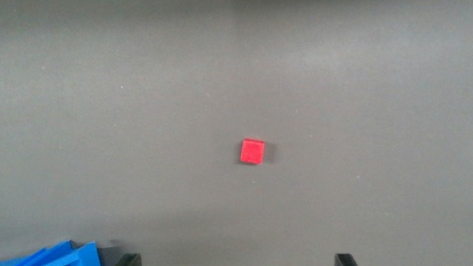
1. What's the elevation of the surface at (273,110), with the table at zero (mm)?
It's 0 millimeters up.
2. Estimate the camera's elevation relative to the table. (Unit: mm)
It's 596 millimeters up.
